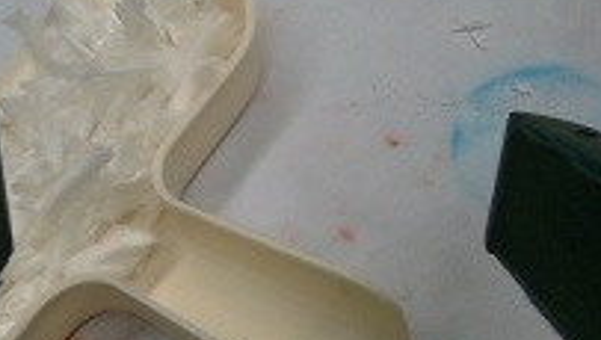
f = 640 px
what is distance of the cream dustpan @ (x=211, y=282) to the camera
6.2in
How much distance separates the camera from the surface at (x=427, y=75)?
7.2in
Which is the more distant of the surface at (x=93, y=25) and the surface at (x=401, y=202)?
The surface at (x=93, y=25)
